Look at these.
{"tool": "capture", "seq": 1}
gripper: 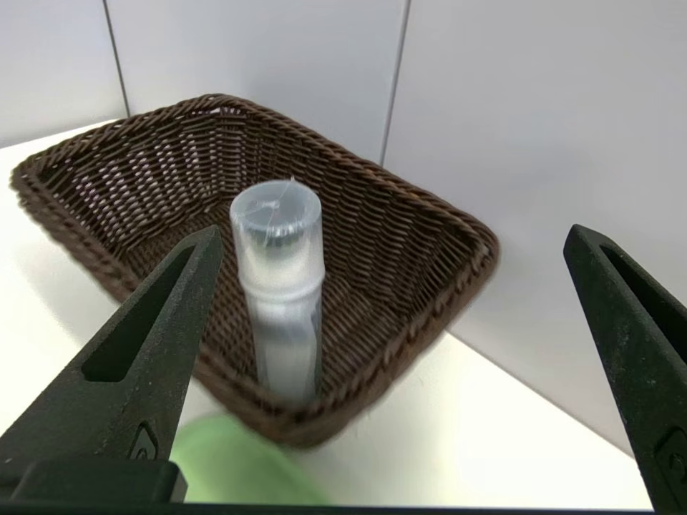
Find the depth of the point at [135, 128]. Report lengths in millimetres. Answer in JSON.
{"estimate_mm": 365}

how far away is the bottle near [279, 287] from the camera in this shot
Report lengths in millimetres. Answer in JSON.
{"estimate_mm": 206}

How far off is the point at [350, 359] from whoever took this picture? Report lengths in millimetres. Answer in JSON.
{"estimate_mm": 330}

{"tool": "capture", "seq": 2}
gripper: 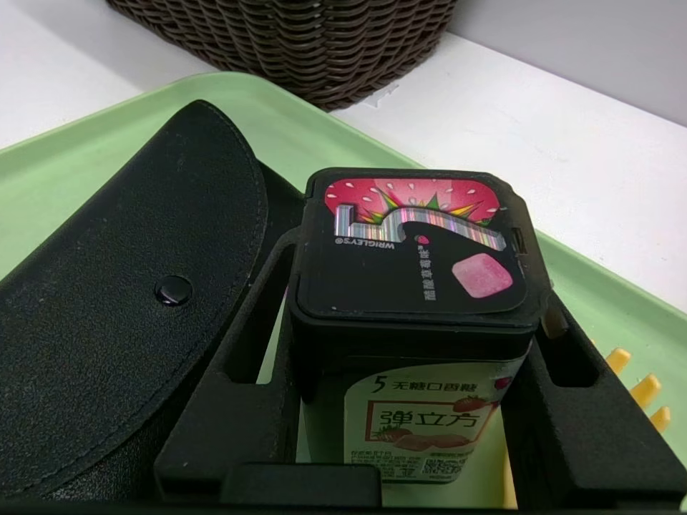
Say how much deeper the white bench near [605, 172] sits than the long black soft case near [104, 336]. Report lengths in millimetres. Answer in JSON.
{"estimate_mm": 120}

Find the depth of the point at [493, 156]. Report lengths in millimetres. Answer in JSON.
{"estimate_mm": 241}

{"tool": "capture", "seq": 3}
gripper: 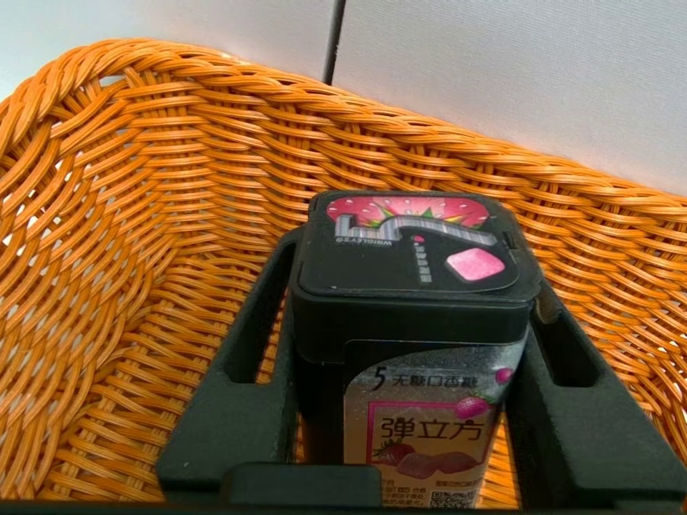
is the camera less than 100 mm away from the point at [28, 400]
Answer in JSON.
{"estimate": false}

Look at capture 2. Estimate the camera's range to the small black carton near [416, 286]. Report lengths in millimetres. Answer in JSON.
{"estimate_mm": 73}

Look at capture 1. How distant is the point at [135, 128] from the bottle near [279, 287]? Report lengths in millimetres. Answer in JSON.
{"estimate_mm": 238}

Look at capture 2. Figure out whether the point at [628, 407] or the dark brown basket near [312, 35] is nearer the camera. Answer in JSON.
{"estimate": "point at [628, 407]"}

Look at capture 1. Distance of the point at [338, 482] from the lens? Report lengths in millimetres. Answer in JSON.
{"estimate_mm": 275}

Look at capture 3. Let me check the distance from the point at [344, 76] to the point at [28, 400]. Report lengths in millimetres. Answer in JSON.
{"estimate_mm": 154}

